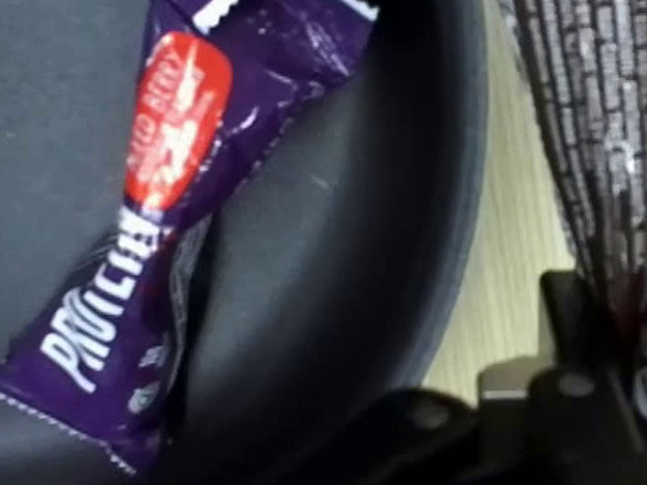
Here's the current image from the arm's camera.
Seen from the camera, the purple wrapped bar near (125, 256) lies at a depth of twenty-three centimetres.
Seen from the camera, the dark brown wrapped bar near (598, 16) lies at a depth of thirteen centimetres.
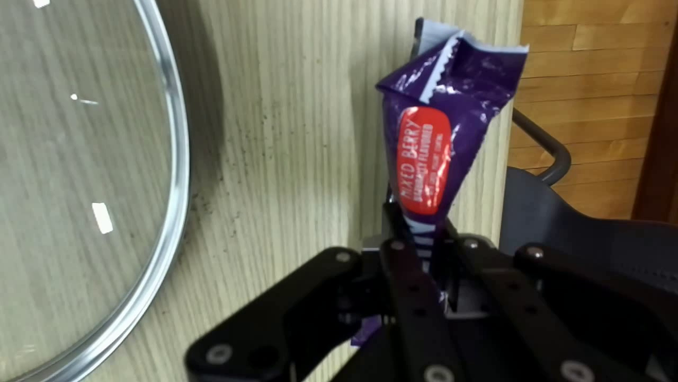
Seen from the camera, the purple snack near (423, 159) lies at a depth of thirteen centimetres.
Seen from the camera, point (204, 319) lies at a depth of nineteen centimetres.
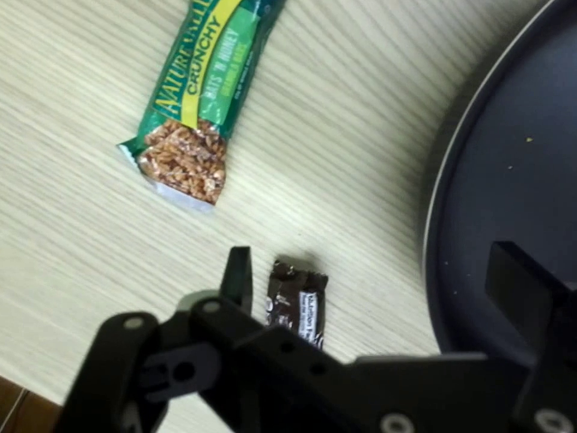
Seen from the camera, point (36, 26) lies at a depth of twenty-two centimetres.
Seen from the camera, the dark brown wrapped bar near (296, 300) lies at a depth of twenty-four centimetres.
